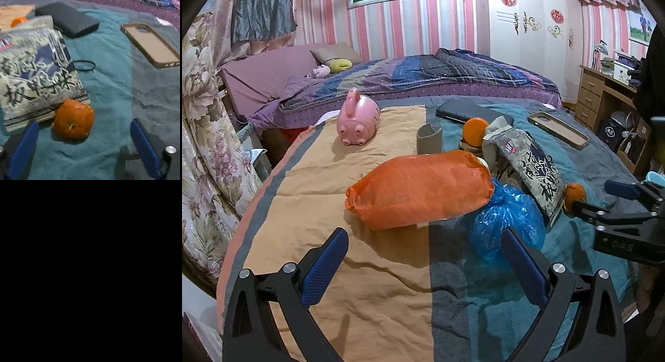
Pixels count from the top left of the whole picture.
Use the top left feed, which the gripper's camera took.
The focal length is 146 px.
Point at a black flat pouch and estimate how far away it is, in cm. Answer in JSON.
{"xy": [67, 18], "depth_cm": 28.9}
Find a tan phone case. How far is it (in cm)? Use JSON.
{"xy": [151, 44], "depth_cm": 25.7}
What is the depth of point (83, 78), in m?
0.190
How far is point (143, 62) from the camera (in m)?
0.218
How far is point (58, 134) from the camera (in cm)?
13.4
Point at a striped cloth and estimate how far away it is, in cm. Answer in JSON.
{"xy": [102, 72], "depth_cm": 20.1}
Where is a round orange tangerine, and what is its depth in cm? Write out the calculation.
Pixel: (73, 122)
Opposite edges: (54, 116), (91, 126)
Apparent size = sqrt((91 - 54)^2 + (126 - 116)^2) = 38 px
Physical size: about 3.6 cm
Depth = focal length * physical size / apparent size = 146 * 3.6 / 38 = 13.8 cm
